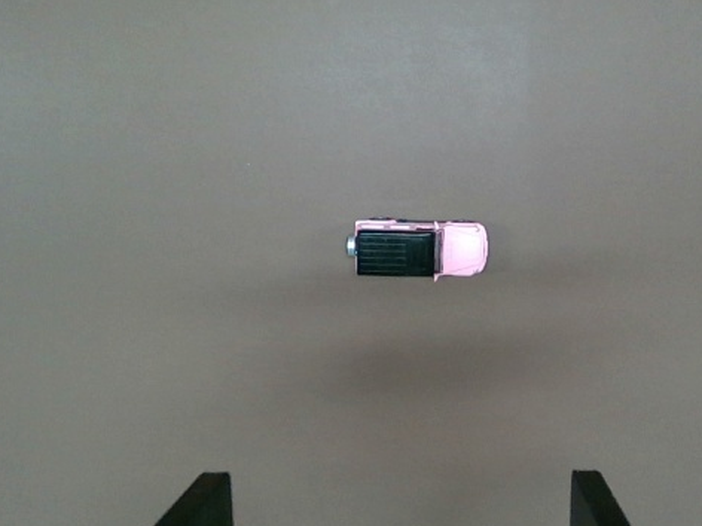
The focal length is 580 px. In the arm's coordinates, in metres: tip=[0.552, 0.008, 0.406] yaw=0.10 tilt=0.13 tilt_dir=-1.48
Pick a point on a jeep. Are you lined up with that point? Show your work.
Jeep: at (420, 250)
Going straight down, the gripper lands at: (427, 245)
Offset right in the image ≈ -0.007 m
Offset up in the image ≈ -0.004 m
Image right, in the arm's axes = (cos(yaw), sin(yaw)) = (cos(0.10), sin(0.10)) = (0.995, 0.100)
Image up, in the arm's axes = (-sin(yaw), cos(yaw)) = (-0.100, 0.995)
Move = offset right × image right + offset up × image up = -0.007 × (0.995, 0.100) + (-0.004) × (-0.100, 0.995) = (-0.007, -0.005) m
Goal = tip + move = (0.552, 0.008) + (-0.007, -0.005) = (0.545, 0.003) m
Distance to move = √((-0.007)² + (-0.005)²) = 0.009 m
Lined up (within 0.02 m)? 0.009 < 0.02, so yes
